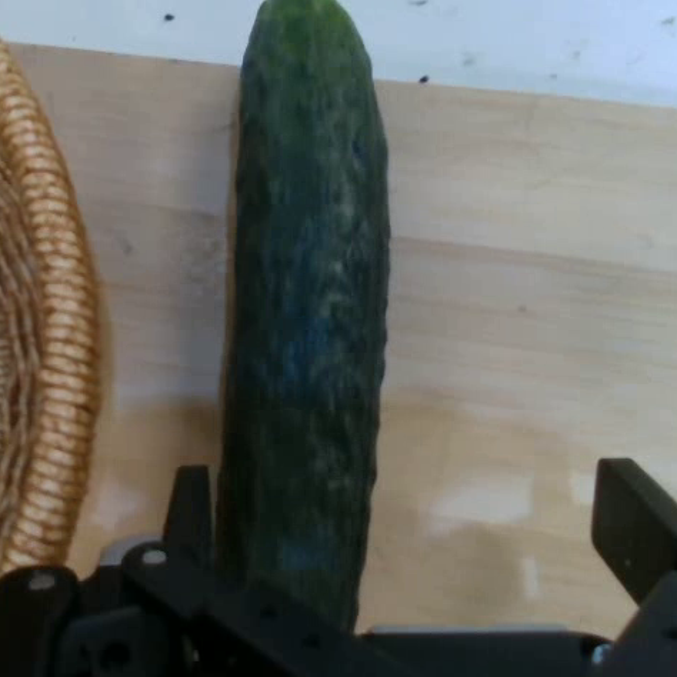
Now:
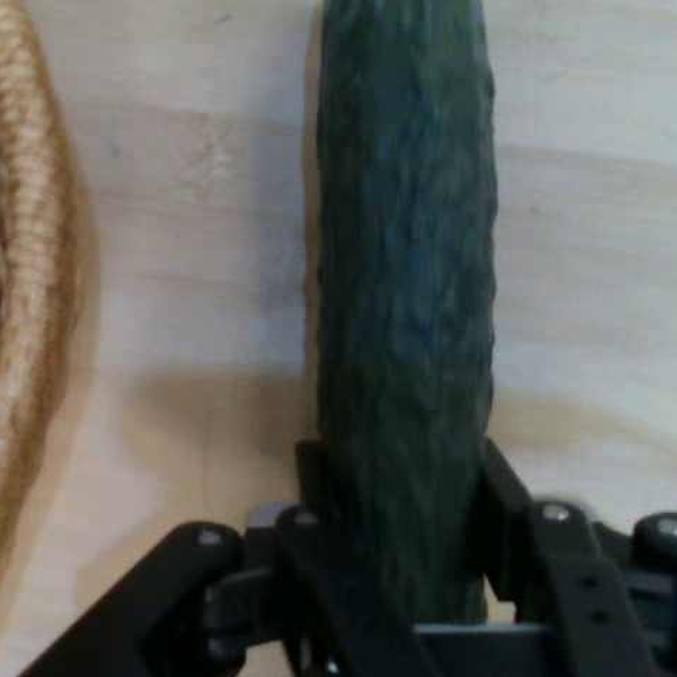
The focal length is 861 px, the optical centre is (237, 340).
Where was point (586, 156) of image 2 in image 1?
[574, 255]
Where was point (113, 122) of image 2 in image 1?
[127, 219]
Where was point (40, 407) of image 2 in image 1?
[73, 517]
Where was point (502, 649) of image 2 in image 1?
on the gripper
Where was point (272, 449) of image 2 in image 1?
hidden
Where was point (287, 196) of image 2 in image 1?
hidden
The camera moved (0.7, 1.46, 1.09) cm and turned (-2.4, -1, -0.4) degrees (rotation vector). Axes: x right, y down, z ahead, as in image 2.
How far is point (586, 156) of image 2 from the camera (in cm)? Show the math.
Same point in image 1: (574, 255)
Lens distortion: small
Without the rotation = (574, 255) rotated by (2.4, 1, 0.4) degrees = (594, 220)
Disparity in y = 220 - 156 = 64 px
Pixels from centre = 220 - 340 = -120 px
Depth = (focal length * move down - pixels from centre * move ahead) / disparity = (861 * 1.46 - (-120) * 1.09) / 64 = (1257.06 - (-130.8)) / 64 = 1387.86 / 64 = 21.7 cm
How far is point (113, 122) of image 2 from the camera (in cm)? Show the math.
Same point in image 1: (127, 219)
Lens distortion: small
Without the rotation = (127, 219) rotated by (2.4, 1, 0.4) degrees = (143, 182)
Disparity in y = 182 - 122 = 60 px
Pixels from centre = 182 - 340 = -158 px
Depth = (focal length * move down - pixels from centre * move ahead) / disparity = (861 * 1.46 - (-158) * 1.09) / 60 = (1257.06 - (-172.22)) / 60 = 1429.28 / 60 = 23.8 cm
